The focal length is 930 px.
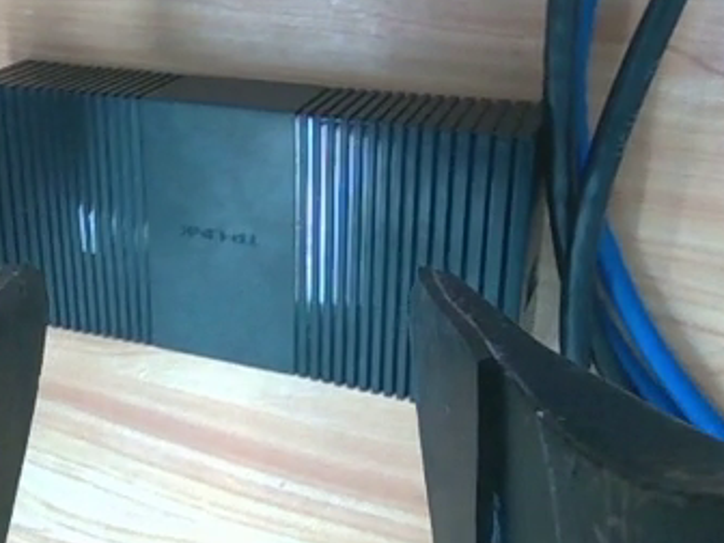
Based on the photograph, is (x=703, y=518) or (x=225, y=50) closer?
(x=703, y=518)

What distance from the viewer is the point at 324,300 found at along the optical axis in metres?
0.212

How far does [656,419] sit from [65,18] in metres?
0.193

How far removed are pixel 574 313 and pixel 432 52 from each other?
0.065m

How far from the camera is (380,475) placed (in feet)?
0.851

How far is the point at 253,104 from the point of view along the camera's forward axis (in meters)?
0.203

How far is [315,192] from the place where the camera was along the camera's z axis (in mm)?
203

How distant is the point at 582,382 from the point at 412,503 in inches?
6.65

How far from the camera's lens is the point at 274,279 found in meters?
0.214

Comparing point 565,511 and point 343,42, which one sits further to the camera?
point 343,42

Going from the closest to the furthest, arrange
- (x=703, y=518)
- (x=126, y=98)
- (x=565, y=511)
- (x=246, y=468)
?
(x=703, y=518), (x=565, y=511), (x=126, y=98), (x=246, y=468)

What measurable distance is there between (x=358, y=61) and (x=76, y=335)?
123 mm

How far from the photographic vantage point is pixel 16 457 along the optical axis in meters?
0.129

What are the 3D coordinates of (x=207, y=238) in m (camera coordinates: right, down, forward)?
(-0.036, -0.008, 0.215)

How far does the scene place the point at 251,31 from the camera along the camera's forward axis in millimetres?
219

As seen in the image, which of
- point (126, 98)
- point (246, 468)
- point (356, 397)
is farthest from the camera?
point (246, 468)

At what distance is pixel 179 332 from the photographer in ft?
0.746

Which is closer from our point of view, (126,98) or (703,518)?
(703,518)

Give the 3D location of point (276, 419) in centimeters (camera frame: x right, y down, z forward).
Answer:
(-2.4, 4.1, 26.2)

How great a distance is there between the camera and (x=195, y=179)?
20.9 centimetres

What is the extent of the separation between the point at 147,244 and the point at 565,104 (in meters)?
0.102

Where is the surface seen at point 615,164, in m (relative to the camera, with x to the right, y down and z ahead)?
(0.049, -0.021, 0.188)
